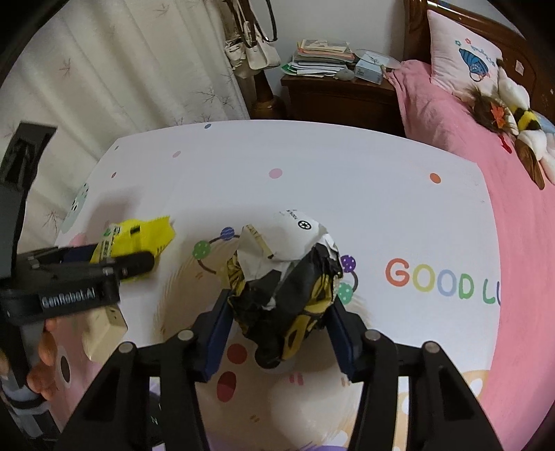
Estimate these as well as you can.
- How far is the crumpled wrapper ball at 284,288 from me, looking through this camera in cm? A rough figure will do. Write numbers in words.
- nine centimetres
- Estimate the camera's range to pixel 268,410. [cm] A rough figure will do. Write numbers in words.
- eleven centimetres
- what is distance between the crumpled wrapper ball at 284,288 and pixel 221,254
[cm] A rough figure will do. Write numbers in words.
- nine centimetres
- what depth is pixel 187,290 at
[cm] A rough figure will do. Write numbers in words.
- sixteen centimetres
